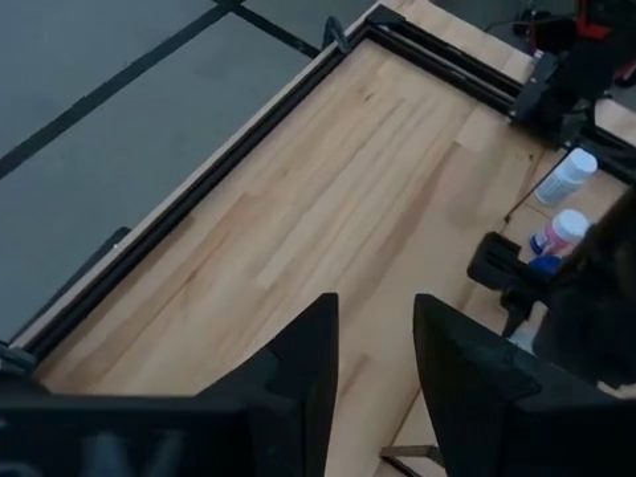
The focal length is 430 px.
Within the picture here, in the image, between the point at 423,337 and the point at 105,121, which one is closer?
the point at 423,337

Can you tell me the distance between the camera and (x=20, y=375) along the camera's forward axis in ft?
1.54

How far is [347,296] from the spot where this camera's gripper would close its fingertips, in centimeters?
47.6

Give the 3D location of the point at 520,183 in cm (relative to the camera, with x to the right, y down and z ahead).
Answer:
(33.9, -9.2, 70.0)

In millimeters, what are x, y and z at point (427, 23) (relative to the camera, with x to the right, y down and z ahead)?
(223, -438, 861)

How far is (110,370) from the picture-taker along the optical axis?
20.10 inches

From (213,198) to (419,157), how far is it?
0.34m

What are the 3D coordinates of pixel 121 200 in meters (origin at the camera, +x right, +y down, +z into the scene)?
(-0.710, -0.136, 1.592)

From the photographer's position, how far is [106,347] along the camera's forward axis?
522 mm

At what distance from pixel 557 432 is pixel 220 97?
197.9 cm

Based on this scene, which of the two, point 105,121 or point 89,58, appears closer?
point 105,121

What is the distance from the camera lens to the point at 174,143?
173.4 cm

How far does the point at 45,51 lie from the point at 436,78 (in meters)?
1.82

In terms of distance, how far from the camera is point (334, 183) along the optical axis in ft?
2.18

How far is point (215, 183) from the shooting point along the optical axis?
635 millimetres

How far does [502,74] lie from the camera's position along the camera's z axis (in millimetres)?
795

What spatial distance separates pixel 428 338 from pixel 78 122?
196.1cm

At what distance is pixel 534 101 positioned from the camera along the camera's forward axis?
73.6 cm

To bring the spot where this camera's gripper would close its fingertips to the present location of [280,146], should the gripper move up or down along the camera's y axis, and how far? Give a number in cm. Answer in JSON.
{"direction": "up", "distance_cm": 16.6}

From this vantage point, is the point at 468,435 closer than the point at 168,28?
Yes

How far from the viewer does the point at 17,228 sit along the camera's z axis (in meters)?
1.50

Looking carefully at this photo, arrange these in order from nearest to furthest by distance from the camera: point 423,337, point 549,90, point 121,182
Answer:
point 423,337 → point 549,90 → point 121,182

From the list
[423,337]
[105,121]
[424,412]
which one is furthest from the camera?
[105,121]

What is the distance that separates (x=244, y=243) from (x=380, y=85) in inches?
15.51

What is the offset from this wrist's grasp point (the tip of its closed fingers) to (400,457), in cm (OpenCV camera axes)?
(7.5, 22.0, 35.2)

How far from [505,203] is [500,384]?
2.230 ft

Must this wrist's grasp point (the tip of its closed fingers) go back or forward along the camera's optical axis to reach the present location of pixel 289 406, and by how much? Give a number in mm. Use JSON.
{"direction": "back", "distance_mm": 53}
